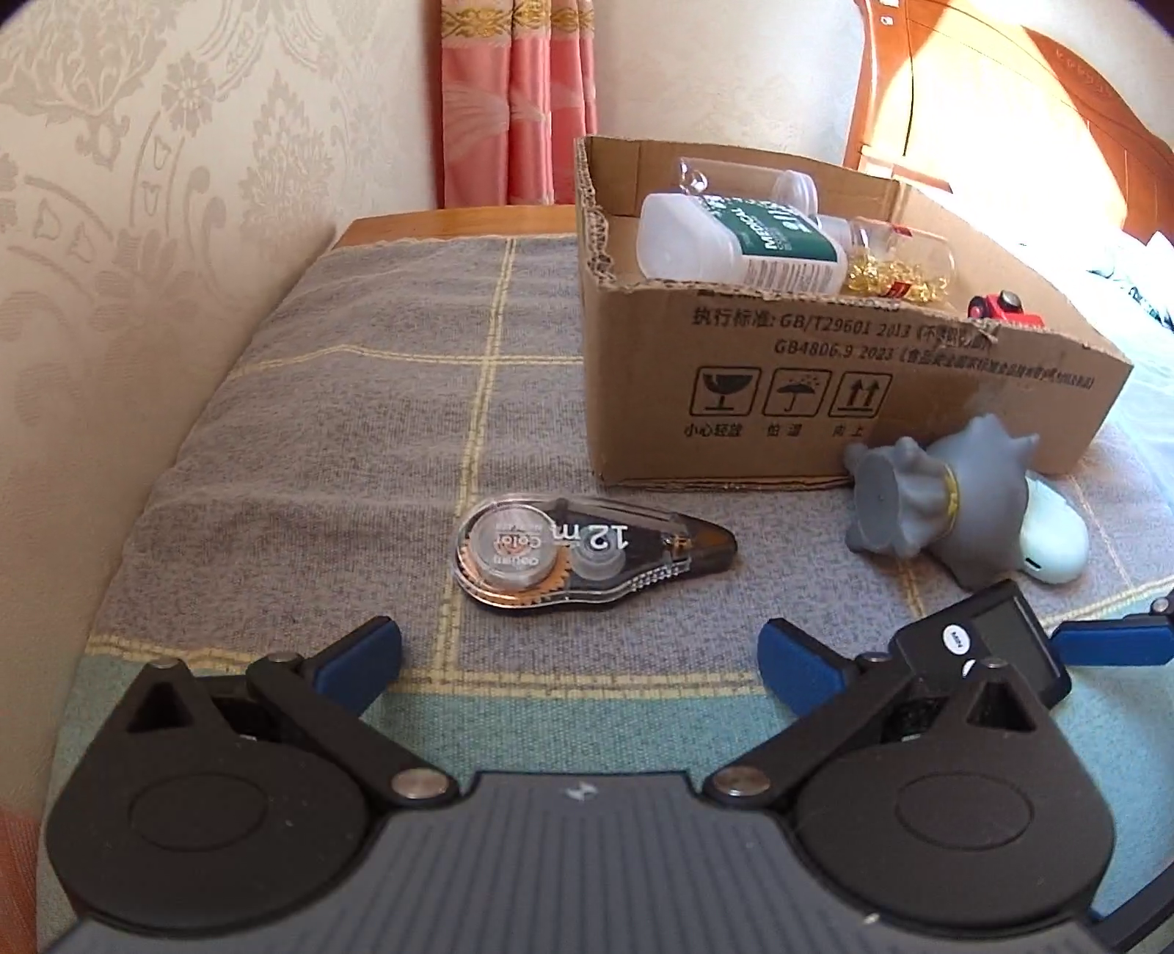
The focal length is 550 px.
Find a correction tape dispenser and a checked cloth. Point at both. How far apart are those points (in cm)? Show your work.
Correction tape dispenser: at (588, 562), depth ~ 15.9 cm
Checked cloth: at (353, 412), depth ~ 20.5 cm
Offset across the image ~ 10.7 cm
Depth offset = 20.5 - 15.9 = 4.6 cm
Straight-line distance = sqrt(offset across the image**2 + depth offset**2) = sqrt(10.7**2 + 4.6**2) = 11.6 cm
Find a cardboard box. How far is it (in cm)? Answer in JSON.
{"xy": [808, 397], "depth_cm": 15.8}
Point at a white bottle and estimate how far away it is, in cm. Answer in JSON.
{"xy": [734, 246], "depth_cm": 19.8}
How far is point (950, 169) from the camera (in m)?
0.945
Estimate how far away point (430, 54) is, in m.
0.569
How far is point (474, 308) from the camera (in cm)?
26.5
